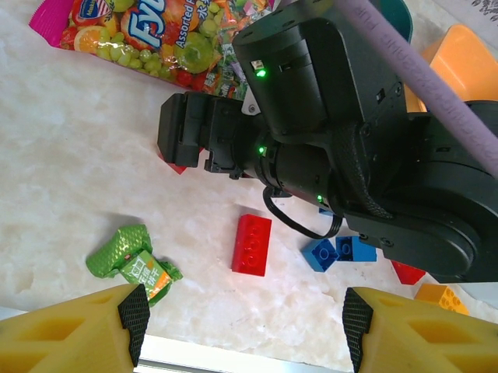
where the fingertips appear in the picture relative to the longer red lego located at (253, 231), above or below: below
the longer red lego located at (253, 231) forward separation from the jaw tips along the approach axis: 0.216 m
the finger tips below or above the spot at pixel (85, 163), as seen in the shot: below
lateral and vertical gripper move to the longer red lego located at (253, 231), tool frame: right: 0.008 m, then down: 0.119 m
